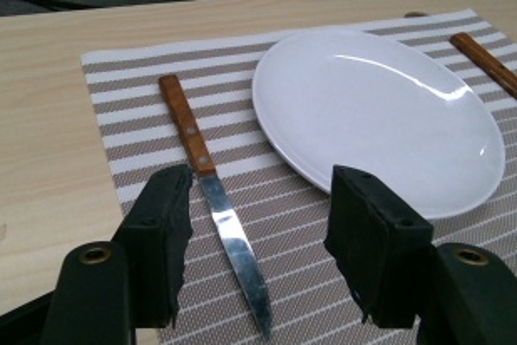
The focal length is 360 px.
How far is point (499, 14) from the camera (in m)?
0.44
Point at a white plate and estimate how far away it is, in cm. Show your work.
Location: (365, 108)
Opposite edges: (253, 86), (504, 155)
Apparent size = √((504 − 253)² + (155 − 86)²) = 260 px
Actual size ≈ 19.7 cm
Depth = focal length × actual size / apparent size = 360 × 19.7 / 260 = 27.3 cm
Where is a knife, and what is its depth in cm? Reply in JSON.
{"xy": [240, 252], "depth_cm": 21.4}
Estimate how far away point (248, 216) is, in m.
0.23
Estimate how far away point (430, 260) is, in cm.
7.2
